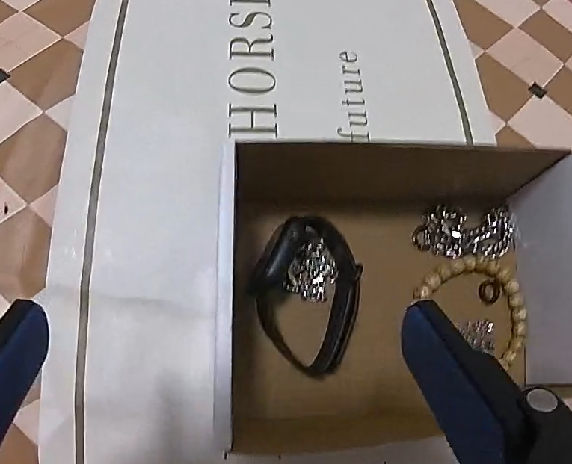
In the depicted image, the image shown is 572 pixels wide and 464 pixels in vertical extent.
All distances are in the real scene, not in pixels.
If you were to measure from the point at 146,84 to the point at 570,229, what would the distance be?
253 millimetres

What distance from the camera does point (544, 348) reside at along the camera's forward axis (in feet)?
0.73

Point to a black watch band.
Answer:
(309,301)

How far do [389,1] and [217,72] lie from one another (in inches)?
5.63

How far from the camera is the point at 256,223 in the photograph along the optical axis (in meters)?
0.24

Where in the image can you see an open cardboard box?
(559, 264)

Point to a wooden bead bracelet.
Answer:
[511,301]

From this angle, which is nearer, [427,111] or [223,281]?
[223,281]

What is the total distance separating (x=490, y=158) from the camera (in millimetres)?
203

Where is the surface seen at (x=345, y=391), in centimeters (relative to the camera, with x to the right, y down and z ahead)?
(3.2, 8.1, 22.4)

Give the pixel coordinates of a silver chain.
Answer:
[466,230]

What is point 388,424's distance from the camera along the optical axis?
0.617 ft

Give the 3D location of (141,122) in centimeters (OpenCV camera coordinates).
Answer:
(-8.3, -6.3, 25.0)

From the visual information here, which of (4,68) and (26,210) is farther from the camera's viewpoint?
(4,68)

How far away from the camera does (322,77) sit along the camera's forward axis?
0.27m

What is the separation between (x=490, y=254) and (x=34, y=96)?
0.29 metres

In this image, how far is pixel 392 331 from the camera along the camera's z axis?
0.23 m

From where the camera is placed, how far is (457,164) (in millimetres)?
207

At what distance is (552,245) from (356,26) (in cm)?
18.9

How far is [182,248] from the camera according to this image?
0.23 meters

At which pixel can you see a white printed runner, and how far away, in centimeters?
[159, 84], 25.8 centimeters

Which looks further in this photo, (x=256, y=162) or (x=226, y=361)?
(x=256, y=162)
